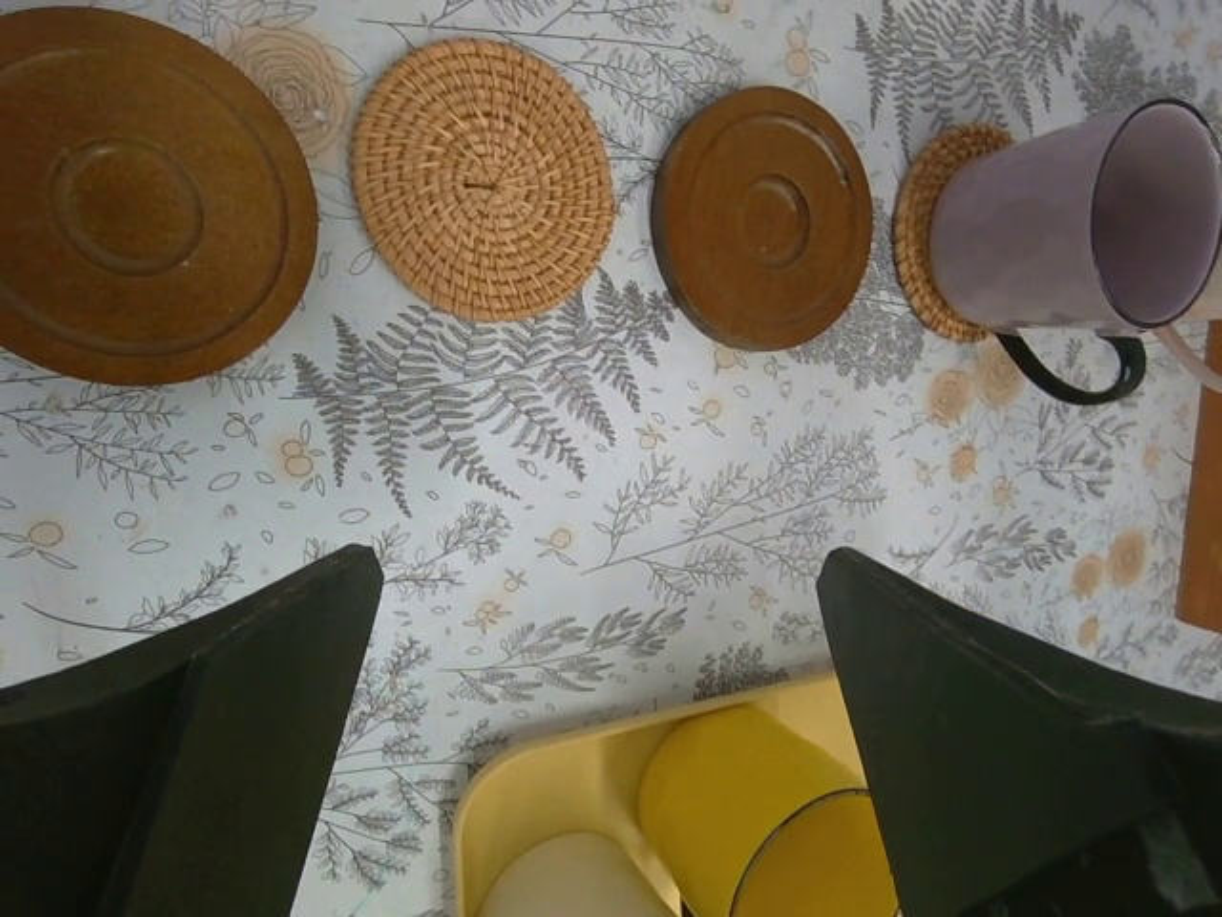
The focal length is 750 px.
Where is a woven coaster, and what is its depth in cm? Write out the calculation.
Pixel: (482, 170)
Edges: (429, 47), (535, 313)
Span in pixels = sqrt((535 - 429)^2 + (313 - 47)^2) = 286 px
Real span: about 9.7 cm
Distance from the camera = focal length * real span / span in pixels = 750 * 9.7 / 286 = 25.4 cm
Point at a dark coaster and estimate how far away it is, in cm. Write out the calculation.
Pixel: (760, 191)
Edges: (761, 88), (761, 348)
Span in pixels = 348 - 88 = 260 px
Real span: about 10.7 cm
Distance from the camera = focal length * real span / span in pixels = 750 * 10.7 / 260 = 30.9 cm
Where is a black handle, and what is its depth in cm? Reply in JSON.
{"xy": [1131, 352], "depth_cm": 31.7}
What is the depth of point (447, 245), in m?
0.268
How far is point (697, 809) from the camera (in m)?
0.299
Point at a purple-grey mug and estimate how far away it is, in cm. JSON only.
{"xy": [1089, 224], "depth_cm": 28.0}
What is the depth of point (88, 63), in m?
0.214
